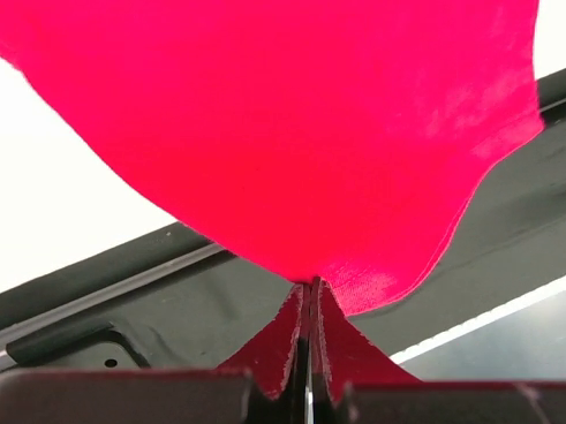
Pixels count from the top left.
Q1. Which object lies further away from the lens, the surface at (108,301) or the surface at (91,57)?
a) the surface at (91,57) b) the surface at (108,301)
A1. b

Q2. If I drew a straight line from the surface at (235,286) to the surface at (91,57), how long would it be?
a) 12.5 centimeters b) 7.1 centimeters c) 22.1 centimeters d) 4.0 centimeters
A2. a

Q3. Is the separation between the surface at (342,199) and the camera under 34 centimeters?
a) No b) Yes
A3. b

Q4. Estimate the distance from the camera to the surface at (97,368).
a) 5.0 centimeters b) 23.4 centimeters c) 10.8 centimeters
A4. b

Q5. If I'm looking through this camera, how far away is the surface at (235,286)?
a) 12.1 centimeters b) 24.0 centimeters c) 95.6 centimeters d) 47.9 centimeters
A5. b

